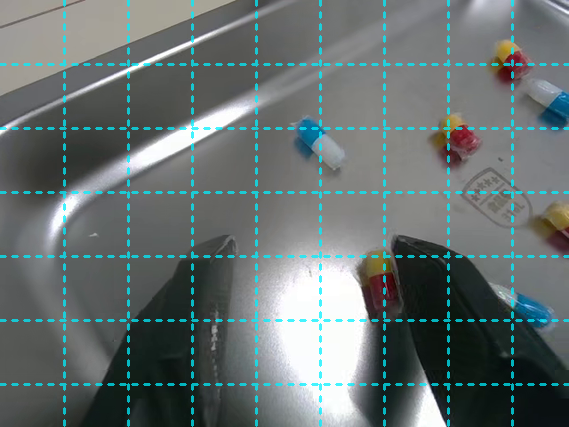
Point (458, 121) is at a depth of 129 mm.
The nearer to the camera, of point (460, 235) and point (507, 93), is point (460, 235).
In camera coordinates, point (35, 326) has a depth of 83 mm.
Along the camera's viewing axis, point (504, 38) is 170 mm out.
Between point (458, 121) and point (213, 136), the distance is 89 mm.
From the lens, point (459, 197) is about 121 mm away.
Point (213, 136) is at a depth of 126 mm.
